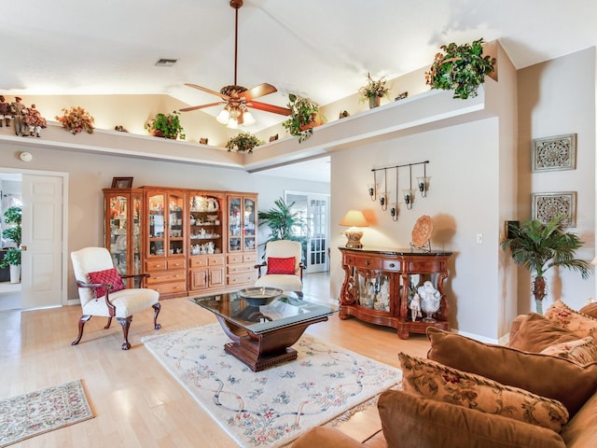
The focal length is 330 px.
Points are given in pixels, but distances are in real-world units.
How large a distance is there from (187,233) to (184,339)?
8.47 feet

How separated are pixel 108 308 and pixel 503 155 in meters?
4.55

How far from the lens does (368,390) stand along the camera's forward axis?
2578mm

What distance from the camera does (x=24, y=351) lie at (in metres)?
3.35

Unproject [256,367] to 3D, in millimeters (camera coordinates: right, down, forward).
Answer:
(-362, 1248, 2869)

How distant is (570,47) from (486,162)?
1.38m

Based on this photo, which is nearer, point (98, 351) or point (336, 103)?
point (98, 351)

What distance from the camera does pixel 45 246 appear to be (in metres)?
5.07

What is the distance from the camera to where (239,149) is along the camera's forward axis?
622 cm

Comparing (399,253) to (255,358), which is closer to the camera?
(255,358)

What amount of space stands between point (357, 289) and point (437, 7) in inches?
127

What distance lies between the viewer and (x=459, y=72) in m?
3.03

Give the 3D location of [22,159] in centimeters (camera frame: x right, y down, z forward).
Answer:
(-401, -94, 479)

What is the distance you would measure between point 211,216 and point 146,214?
1.29m

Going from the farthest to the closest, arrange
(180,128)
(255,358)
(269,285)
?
(180,128) → (269,285) → (255,358)

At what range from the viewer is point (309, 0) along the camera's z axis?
3305mm

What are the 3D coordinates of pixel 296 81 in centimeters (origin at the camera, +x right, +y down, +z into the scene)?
(-3, -207, 480)

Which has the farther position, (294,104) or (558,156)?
(294,104)

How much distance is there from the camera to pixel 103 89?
4824 mm

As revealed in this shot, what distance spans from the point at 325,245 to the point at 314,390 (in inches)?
246

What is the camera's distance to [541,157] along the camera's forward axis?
3707mm

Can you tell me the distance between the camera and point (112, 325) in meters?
4.16

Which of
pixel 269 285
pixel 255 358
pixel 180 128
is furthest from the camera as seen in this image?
pixel 180 128
